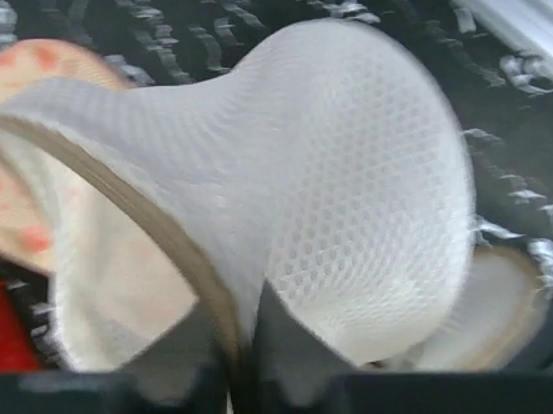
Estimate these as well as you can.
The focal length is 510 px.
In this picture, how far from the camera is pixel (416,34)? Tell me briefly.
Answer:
That's 390 millimeters.
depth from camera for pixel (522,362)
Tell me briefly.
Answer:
About 379 millimeters.
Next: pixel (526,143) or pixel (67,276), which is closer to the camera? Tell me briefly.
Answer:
Looks like pixel (67,276).
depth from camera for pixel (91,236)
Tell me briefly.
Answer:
The depth is 191 millimeters.
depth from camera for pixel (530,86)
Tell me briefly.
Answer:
I'd estimate 375 millimeters.
